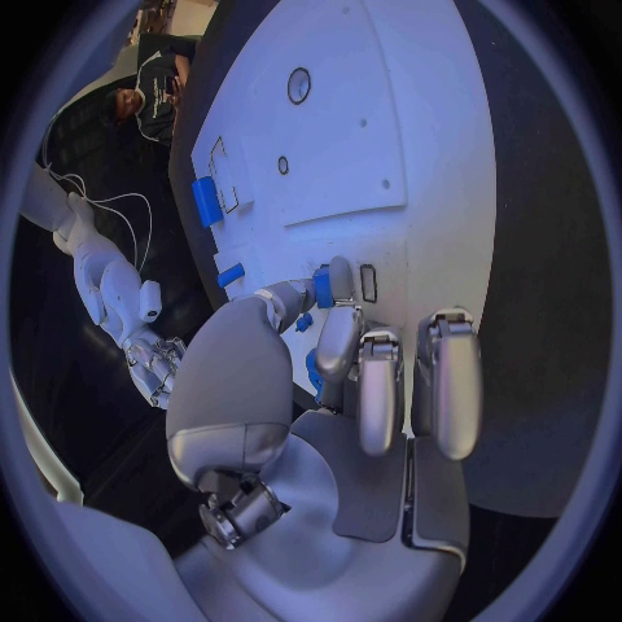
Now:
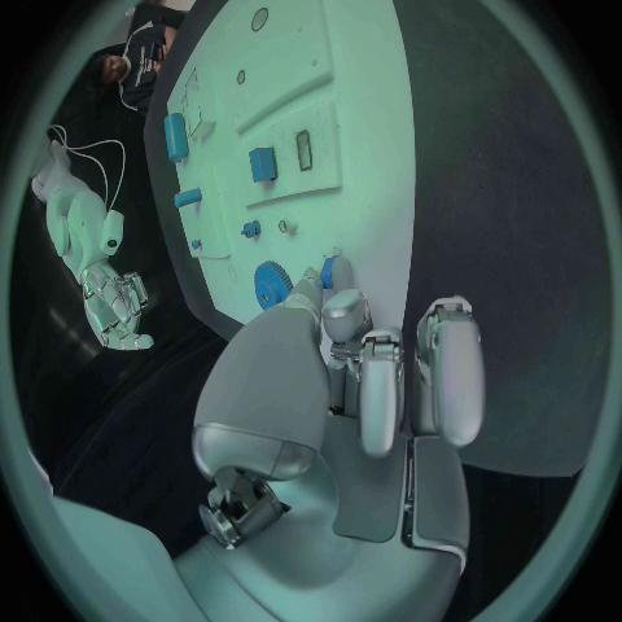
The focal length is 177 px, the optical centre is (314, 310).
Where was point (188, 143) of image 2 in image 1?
[222, 208]
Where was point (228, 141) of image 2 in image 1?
[272, 228]
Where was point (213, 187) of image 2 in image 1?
[256, 266]
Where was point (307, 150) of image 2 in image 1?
[372, 284]
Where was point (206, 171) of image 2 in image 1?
[248, 250]
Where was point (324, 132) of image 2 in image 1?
[393, 273]
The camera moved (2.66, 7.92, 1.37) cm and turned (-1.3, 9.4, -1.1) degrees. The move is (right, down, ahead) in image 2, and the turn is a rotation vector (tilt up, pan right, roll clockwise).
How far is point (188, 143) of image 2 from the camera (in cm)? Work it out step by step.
Same point in image 1: (222, 208)
Lens distortion: too large to triangulate
Depth by eye ~ 18.2 cm
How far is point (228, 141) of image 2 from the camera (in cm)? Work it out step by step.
Same point in image 1: (272, 228)
Lens distortion: too large to triangulate
Depth by eye ~ 15.0 cm
